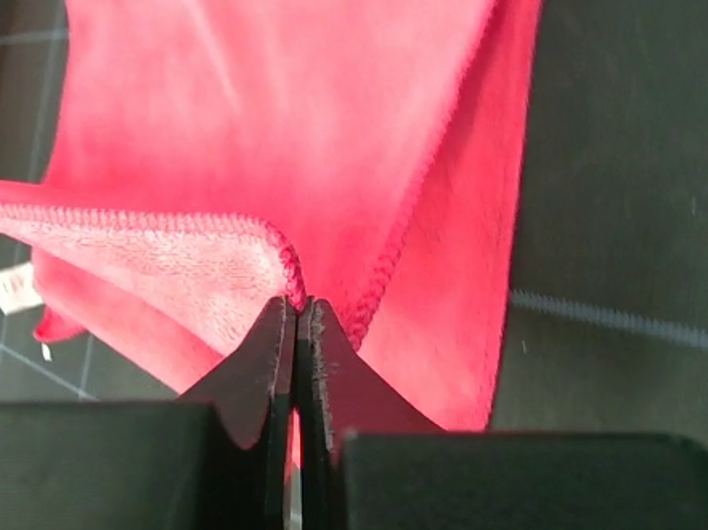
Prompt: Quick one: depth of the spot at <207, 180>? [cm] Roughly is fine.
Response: 30

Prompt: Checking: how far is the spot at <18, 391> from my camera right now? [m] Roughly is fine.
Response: 0.40

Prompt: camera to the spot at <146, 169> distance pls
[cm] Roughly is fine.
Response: 32

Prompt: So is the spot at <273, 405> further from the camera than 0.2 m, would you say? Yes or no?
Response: No.

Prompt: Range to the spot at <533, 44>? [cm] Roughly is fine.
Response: 22

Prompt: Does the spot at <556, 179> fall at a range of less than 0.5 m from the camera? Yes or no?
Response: Yes.

